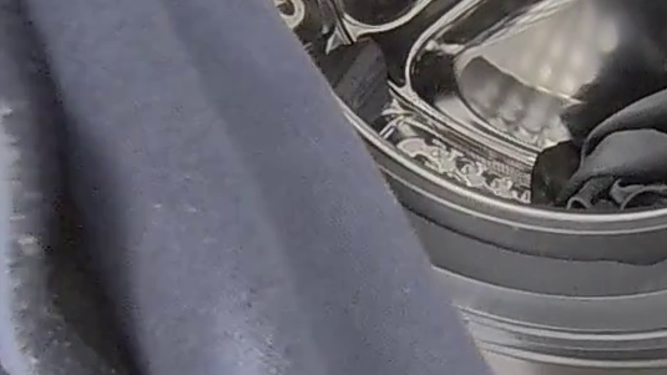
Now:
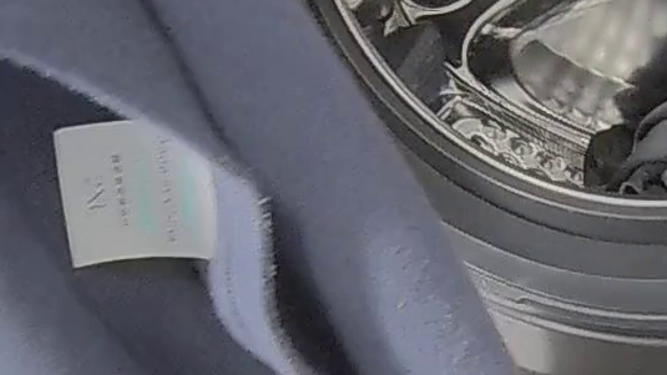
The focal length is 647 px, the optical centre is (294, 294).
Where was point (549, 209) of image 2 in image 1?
[495, 227]
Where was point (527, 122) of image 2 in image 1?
[473, 141]
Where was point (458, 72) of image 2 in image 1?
[401, 91]
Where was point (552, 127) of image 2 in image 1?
[498, 146]
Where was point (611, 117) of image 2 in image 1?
[558, 134]
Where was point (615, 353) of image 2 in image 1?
out of view
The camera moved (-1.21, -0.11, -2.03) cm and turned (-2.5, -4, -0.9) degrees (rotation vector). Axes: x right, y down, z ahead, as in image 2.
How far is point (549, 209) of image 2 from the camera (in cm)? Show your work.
Same point in image 1: (495, 227)
Lens distortion: too large to triangulate
Depth by eye ≈ 32.6 cm
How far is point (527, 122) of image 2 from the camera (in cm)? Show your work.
Same point in image 1: (473, 141)
Lens distortion: too large to triangulate
Depth by eye ≈ 55.2 cm
